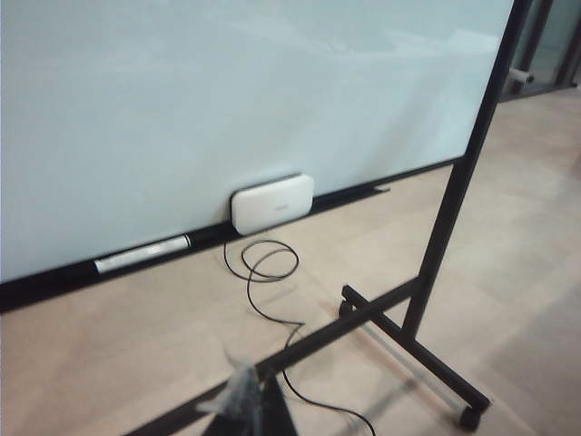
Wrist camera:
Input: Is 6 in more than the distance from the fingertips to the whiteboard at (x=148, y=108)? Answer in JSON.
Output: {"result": false}
